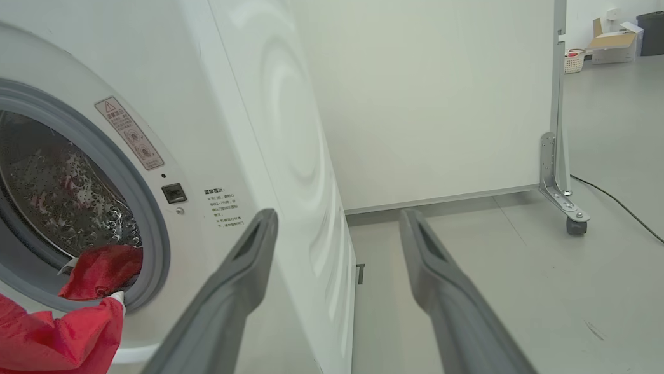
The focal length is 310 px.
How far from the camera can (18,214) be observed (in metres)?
0.430

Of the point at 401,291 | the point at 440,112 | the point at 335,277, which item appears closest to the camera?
the point at 335,277

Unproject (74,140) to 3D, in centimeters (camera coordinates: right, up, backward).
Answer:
(-26.2, 4.8, -31.0)

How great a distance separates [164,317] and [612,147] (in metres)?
1.521

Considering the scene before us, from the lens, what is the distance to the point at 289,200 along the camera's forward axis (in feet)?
1.284

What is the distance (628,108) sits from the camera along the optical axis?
5.093 ft

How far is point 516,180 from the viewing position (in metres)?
0.910

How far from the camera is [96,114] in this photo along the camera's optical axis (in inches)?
11.71

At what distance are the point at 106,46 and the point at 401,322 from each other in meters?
0.659

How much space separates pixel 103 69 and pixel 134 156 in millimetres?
84

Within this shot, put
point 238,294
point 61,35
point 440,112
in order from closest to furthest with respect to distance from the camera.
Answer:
point 238,294 < point 61,35 < point 440,112

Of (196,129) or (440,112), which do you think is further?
(440,112)

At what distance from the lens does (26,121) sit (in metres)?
0.380

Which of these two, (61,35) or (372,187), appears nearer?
(61,35)

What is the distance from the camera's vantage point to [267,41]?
428mm

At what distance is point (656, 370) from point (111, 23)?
0.815 meters

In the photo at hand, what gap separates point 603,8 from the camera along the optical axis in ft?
10.707

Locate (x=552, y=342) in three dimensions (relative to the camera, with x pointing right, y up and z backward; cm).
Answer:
(39.1, -27.5, -52.8)

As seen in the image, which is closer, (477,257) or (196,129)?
(196,129)

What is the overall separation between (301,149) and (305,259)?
18.2 cm

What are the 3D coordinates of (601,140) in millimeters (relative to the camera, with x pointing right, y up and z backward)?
(1078, 188, -1261)

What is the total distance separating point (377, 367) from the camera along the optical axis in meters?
0.564

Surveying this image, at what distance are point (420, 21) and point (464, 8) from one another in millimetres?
101
